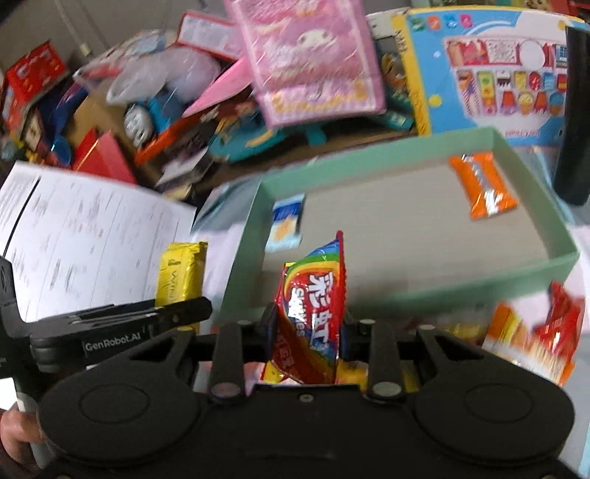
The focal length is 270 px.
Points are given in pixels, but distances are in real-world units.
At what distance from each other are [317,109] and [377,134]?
12.3 centimetres

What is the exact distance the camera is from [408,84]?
1.109 feet

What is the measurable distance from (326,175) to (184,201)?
1.356 feet

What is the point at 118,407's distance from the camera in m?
0.041

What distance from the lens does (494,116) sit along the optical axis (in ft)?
1.043

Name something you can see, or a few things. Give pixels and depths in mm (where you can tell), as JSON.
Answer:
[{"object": "red rainbow candy bag", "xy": [313, 310], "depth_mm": 125}, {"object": "blue packet", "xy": [287, 221], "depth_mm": 411}, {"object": "orange packet", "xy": [480, 186], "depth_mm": 291}, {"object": "gold foil packet", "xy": [180, 272]}, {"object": "whole mint-green box", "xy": [405, 290]}]

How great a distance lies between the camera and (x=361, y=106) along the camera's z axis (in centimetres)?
40.2

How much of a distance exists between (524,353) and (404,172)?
0.313 meters

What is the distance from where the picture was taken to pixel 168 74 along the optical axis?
19.11 inches

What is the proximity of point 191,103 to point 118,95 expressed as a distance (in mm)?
223

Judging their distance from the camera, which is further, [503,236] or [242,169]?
[242,169]

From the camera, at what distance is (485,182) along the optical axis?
0.952 feet

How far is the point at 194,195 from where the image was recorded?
2.132 ft

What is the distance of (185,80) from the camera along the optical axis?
54.7cm

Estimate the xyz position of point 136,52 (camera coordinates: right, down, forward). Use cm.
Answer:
(-48.4, -55.0, 53.1)

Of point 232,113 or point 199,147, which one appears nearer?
point 232,113

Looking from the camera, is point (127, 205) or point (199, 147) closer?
point (127, 205)

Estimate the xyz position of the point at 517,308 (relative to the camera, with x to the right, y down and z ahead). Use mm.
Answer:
(215, 67, 209)
